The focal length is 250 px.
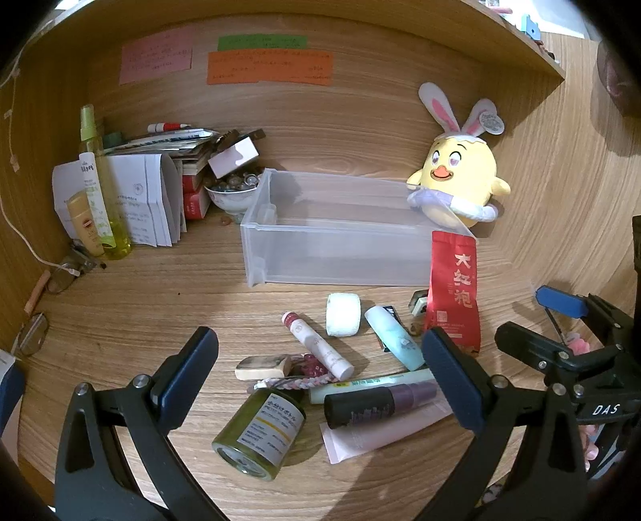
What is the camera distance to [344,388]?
164 millimetres

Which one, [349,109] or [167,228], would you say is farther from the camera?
[349,109]

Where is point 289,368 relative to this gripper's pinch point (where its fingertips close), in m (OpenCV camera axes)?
(-0.023, 0.047, 0.039)

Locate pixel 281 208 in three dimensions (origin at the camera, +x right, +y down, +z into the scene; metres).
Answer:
(-0.060, -0.079, 0.376)

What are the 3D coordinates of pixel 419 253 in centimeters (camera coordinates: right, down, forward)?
(10.6, -0.6, 24.8)

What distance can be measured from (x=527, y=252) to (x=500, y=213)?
0.09m

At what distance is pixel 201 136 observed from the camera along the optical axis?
10.72 inches

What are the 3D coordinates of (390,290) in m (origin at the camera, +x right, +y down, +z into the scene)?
(0.082, 0.037, 0.277)

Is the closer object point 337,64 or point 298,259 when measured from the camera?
point 298,259

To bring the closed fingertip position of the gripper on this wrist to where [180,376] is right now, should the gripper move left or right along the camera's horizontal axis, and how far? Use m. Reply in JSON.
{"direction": "left", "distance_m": 0.048}

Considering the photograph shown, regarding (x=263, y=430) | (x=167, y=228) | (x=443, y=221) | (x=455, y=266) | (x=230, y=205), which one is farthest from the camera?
(x=230, y=205)

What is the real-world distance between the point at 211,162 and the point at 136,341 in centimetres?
26.5

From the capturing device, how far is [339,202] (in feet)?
1.23

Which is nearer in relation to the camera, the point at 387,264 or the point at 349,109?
the point at 387,264

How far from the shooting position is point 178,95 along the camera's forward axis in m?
0.30

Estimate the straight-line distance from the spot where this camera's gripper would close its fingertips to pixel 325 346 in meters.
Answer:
0.06

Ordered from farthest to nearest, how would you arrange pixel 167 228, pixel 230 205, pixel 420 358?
pixel 230 205
pixel 167 228
pixel 420 358

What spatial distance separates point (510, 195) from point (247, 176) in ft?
1.51

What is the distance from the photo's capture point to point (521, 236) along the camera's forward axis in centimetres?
32.6

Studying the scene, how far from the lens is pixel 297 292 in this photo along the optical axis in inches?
10.34

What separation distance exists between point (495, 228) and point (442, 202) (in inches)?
6.54

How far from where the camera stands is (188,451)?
0.12m

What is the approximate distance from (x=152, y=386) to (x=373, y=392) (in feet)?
0.45

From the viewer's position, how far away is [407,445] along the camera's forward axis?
0.14m

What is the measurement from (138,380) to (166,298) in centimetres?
20.1

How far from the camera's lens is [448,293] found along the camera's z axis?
212 millimetres

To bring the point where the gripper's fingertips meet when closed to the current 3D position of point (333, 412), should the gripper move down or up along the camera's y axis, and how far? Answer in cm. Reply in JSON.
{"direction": "down", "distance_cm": 6.2}
